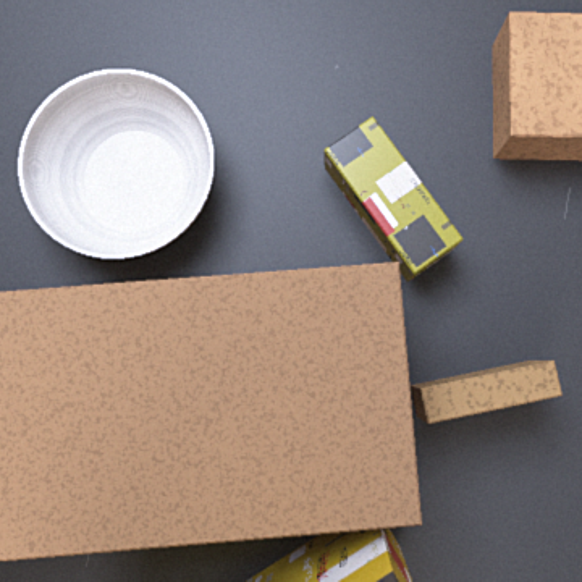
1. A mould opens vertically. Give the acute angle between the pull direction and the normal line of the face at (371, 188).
0 degrees
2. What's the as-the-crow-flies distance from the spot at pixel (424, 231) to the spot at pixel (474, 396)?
7.8 cm
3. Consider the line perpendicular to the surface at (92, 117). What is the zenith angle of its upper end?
50 degrees
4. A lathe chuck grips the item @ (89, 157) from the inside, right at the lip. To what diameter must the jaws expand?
8.6 cm
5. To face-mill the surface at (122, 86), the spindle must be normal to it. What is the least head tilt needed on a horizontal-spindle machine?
25 degrees
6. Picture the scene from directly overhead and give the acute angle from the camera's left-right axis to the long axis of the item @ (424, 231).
55 degrees
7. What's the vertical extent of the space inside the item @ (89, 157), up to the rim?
2.8 cm
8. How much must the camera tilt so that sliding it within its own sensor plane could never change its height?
7 degrees
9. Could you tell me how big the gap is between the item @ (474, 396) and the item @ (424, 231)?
5.1 cm
